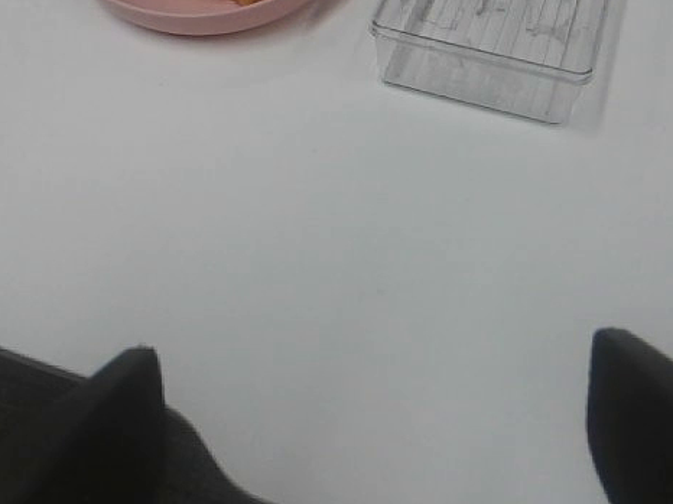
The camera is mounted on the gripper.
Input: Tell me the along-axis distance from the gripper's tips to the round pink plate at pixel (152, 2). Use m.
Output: 0.422 metres along the approach axis.
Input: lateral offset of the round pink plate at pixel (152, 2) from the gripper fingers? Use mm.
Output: From here, 139 millimetres left.
